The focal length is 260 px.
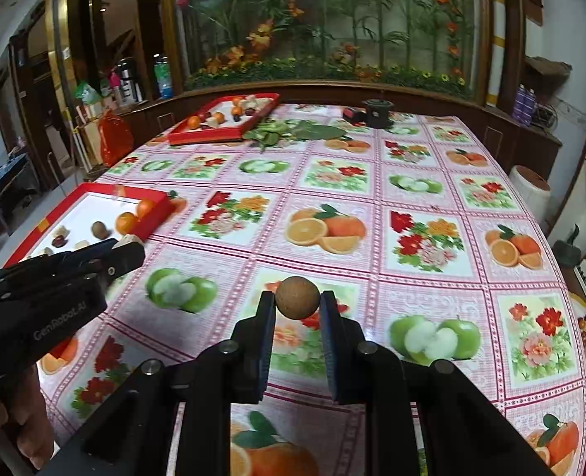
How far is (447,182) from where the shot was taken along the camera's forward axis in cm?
32.0

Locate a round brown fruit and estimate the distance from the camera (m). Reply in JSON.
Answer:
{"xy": [297, 296], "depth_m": 0.111}

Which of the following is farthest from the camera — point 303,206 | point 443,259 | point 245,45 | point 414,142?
point 245,45

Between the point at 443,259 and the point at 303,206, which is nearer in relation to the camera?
the point at 443,259

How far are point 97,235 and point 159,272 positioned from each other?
12.2cm

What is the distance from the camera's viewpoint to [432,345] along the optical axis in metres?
0.161

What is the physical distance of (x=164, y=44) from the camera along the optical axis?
1006mm

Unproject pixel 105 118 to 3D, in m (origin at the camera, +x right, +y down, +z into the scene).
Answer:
(-1.067, -0.676, 1.038)

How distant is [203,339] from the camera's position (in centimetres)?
18.0

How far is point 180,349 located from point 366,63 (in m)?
1.346

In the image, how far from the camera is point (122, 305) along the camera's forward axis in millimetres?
202

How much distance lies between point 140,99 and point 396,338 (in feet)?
6.152

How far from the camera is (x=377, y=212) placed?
28.3cm

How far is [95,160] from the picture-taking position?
3.936ft

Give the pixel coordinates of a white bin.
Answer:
(530,194)

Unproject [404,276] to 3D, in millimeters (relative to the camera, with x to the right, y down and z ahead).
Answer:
(101, 35, 214)

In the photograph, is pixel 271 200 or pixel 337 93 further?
pixel 337 93

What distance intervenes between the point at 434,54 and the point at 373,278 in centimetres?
134.1

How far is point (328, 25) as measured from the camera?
922 mm
